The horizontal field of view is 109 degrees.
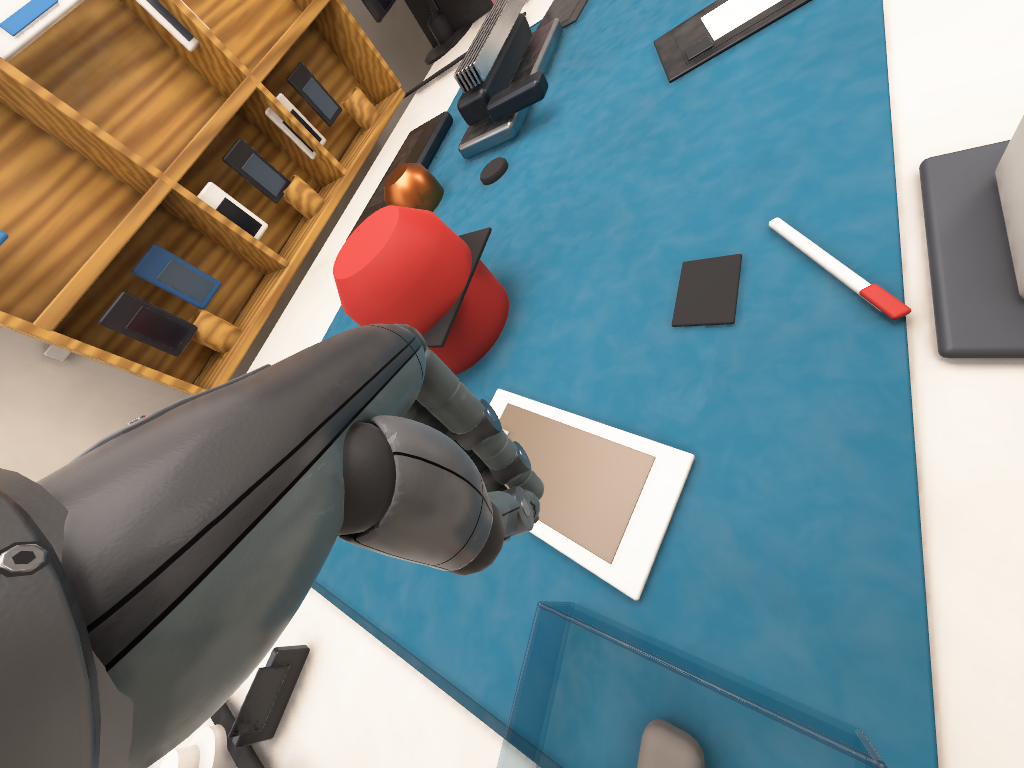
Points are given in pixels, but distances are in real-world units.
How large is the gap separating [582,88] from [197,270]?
4.817 feet

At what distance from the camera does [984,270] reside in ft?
1.223

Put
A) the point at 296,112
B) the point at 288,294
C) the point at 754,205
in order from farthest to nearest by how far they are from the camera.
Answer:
the point at 288,294 > the point at 296,112 > the point at 754,205

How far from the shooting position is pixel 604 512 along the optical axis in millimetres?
463

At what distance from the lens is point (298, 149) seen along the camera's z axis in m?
1.664

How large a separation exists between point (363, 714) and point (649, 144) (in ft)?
3.652

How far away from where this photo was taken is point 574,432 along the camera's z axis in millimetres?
536

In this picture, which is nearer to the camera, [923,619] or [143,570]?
[143,570]

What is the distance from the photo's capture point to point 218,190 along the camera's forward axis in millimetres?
1380

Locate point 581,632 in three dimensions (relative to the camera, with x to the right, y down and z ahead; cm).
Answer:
(8.1, 28.8, 42.6)

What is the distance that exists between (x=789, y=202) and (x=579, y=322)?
341mm

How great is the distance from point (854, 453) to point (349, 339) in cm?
47.9

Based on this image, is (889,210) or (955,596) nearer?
(955,596)

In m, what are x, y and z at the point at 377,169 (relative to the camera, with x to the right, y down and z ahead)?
(-0.635, -1.013, 1.734)

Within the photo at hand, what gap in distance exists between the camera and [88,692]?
0.039 meters

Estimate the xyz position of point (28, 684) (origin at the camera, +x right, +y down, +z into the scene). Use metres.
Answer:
(-0.047, 0.029, 0.036)

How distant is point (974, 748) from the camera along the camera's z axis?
268 millimetres

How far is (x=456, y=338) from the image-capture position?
676mm

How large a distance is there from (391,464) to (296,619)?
2.712 feet

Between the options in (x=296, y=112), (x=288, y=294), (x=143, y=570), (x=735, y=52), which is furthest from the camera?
(x=288, y=294)

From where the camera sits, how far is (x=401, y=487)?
0.085 meters

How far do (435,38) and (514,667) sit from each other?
9.484 ft

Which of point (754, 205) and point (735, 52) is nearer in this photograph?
point (754, 205)
